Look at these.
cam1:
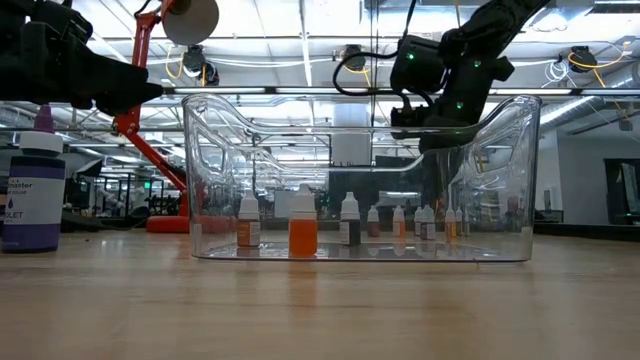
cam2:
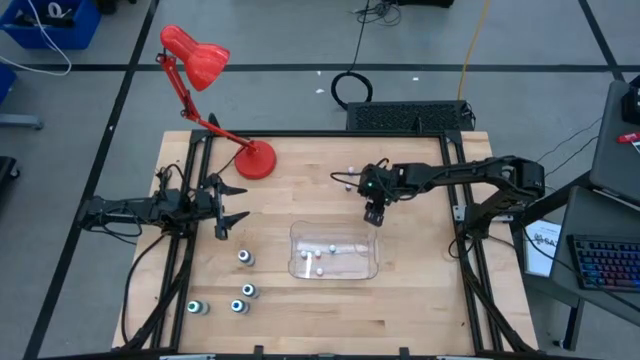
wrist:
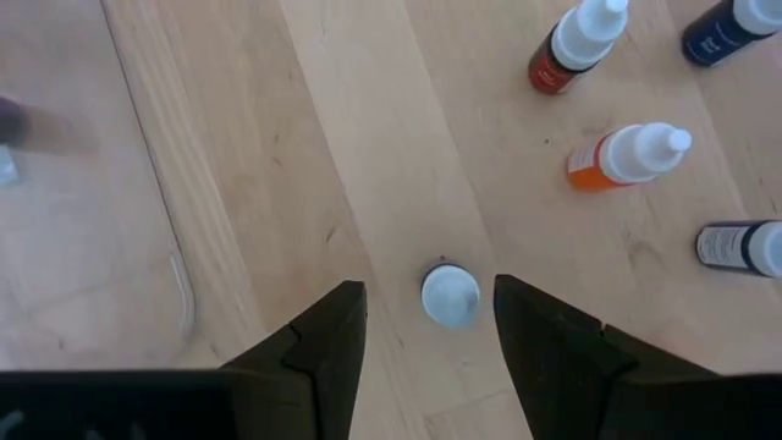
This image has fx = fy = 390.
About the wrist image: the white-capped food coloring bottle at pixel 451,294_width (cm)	1.8
